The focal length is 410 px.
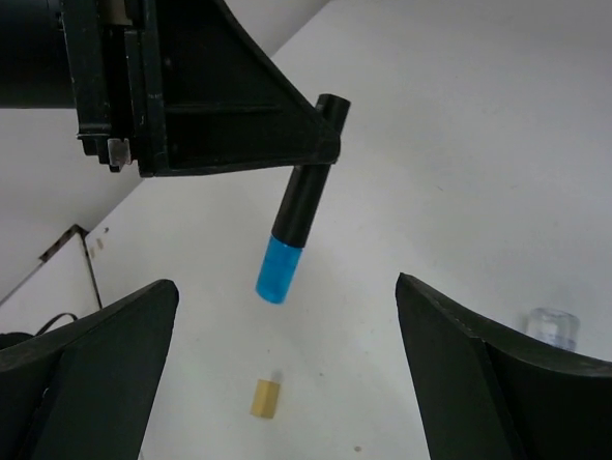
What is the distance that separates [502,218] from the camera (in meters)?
0.367

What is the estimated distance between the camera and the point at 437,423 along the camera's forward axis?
0.354 ft

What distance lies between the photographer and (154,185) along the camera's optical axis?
2.124ft

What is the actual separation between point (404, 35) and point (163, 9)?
47.0 centimetres

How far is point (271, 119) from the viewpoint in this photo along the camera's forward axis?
0.166 meters

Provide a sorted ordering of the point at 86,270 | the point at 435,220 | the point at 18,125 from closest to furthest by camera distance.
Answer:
the point at 435,220, the point at 18,125, the point at 86,270

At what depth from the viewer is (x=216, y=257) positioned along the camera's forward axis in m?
0.512

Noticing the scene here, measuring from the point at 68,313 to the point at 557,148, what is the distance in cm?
65.7

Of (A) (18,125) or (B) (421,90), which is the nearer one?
(B) (421,90)

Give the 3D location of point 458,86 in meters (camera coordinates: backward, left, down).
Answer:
(-0.456, -0.169, -0.160)

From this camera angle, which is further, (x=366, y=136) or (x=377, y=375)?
(x=366, y=136)

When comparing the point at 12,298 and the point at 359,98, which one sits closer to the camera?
the point at 359,98

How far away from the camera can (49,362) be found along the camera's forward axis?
2.98 inches

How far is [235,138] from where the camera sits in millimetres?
162

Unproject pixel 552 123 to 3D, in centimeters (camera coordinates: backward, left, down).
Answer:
(-38.6, -23.2, -10.0)

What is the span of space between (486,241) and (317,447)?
0.233 meters

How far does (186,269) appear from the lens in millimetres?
527

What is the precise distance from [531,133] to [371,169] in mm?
161

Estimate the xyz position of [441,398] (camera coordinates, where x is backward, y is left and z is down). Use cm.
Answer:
(-10.4, -3.5, 4.3)

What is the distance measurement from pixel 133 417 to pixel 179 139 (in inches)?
3.76

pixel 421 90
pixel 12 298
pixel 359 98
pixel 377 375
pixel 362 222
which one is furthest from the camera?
pixel 12 298

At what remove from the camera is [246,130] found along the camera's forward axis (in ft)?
0.534
